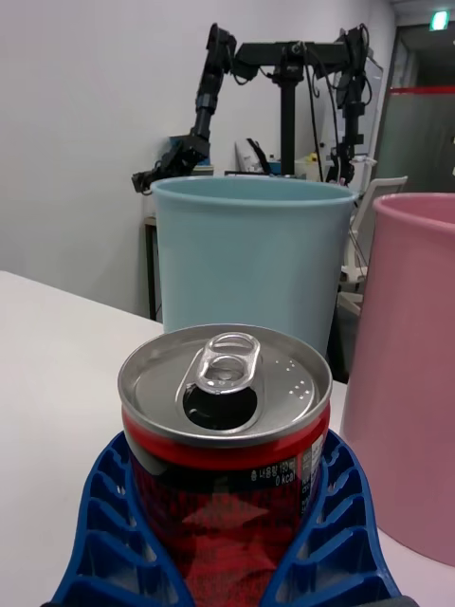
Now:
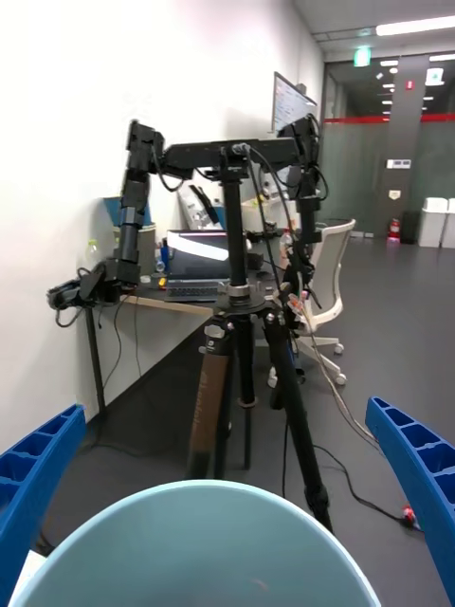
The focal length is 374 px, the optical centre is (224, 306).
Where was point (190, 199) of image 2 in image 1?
[246, 152]
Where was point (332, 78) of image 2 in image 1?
[403, 44]
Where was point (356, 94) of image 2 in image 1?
[429, 62]
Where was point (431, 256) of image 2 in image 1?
out of view
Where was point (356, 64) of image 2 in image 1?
[432, 28]
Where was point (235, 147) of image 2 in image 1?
[294, 46]
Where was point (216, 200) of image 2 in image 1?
[271, 156]
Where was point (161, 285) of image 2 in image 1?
hidden
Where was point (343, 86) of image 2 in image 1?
[415, 54]
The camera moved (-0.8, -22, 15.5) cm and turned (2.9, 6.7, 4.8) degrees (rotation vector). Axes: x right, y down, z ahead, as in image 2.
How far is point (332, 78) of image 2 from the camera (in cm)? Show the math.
In image 1: (403, 44)
Lens distortion: too large to triangulate
Depth by eye ≈ 588.5 cm
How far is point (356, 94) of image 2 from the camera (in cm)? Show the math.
In image 1: (429, 62)
Lens distortion: too large to triangulate
Depth by eye ≈ 578.9 cm
